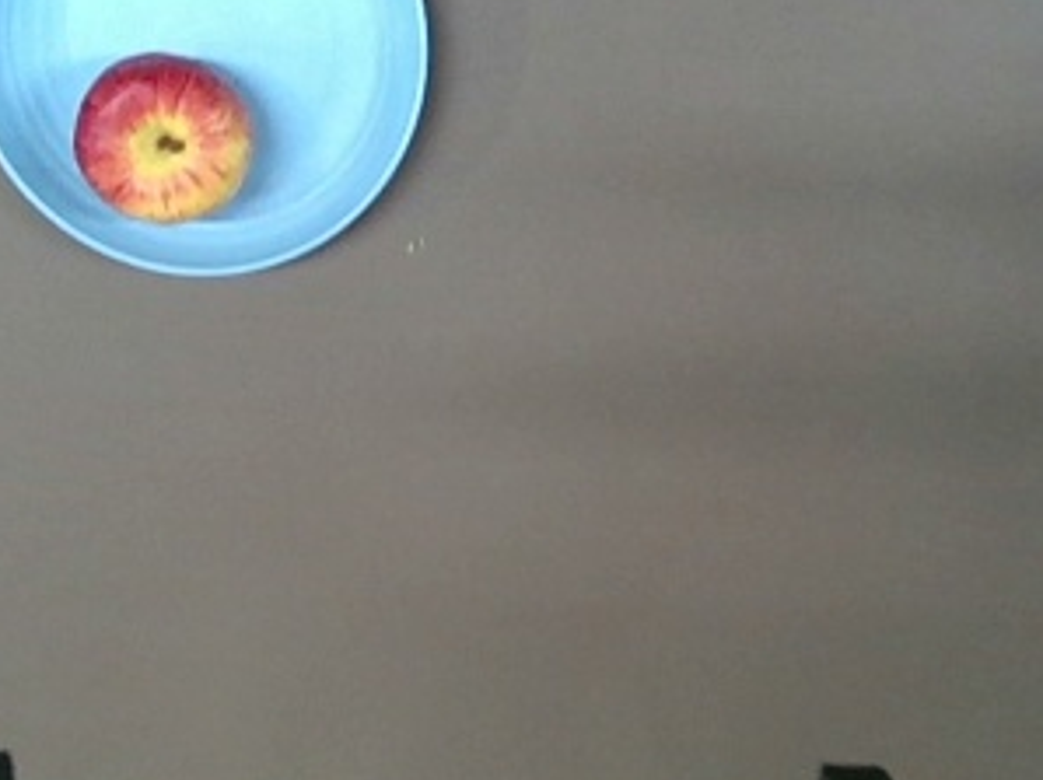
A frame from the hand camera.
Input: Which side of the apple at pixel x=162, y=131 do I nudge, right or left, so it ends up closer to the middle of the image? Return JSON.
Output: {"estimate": "left"}
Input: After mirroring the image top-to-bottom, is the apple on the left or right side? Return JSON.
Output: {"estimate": "left"}
